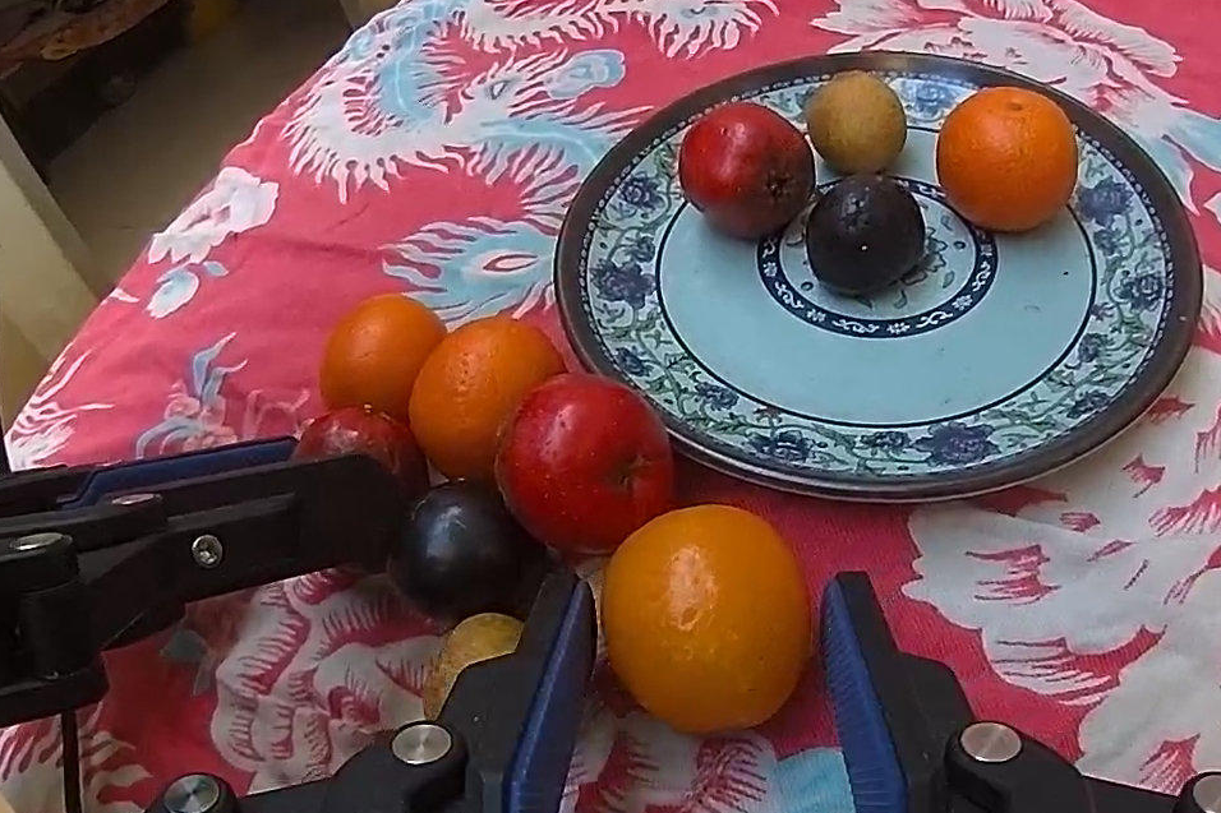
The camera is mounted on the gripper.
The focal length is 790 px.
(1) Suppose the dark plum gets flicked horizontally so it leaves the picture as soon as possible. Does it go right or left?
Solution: right
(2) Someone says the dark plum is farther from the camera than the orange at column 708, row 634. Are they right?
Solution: yes
